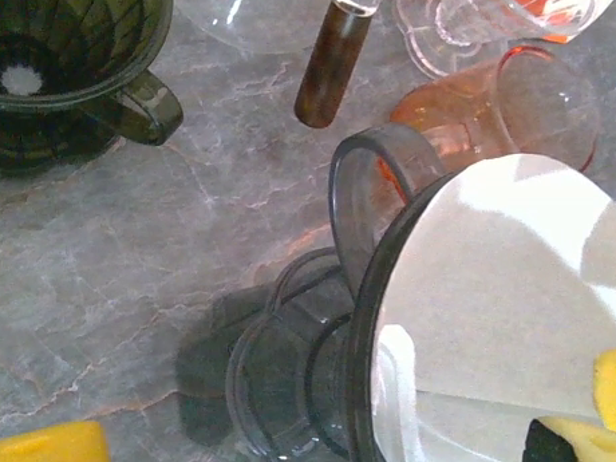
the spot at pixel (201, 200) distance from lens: 27.1 cm
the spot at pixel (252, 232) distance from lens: 27.9 cm
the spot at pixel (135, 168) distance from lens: 26.0 cm
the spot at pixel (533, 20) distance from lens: 29.0 cm
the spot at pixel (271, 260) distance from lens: 28.0 cm
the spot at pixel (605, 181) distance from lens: 42.7 cm
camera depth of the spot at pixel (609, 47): 47.8 cm
